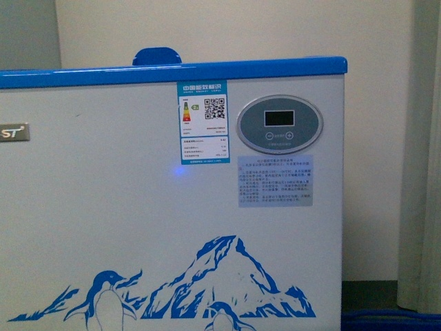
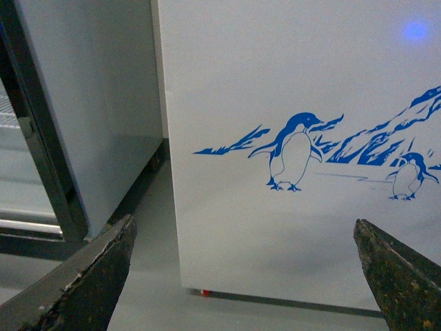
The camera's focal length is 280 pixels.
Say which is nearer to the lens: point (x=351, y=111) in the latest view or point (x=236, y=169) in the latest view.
point (x=351, y=111) in the latest view

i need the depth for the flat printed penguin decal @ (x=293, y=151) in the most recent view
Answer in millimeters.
376

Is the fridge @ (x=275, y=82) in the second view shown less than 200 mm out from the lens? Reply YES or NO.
NO

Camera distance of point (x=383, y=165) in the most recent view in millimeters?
373

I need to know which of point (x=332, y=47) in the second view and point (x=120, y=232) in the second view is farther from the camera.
point (x=332, y=47) in the second view

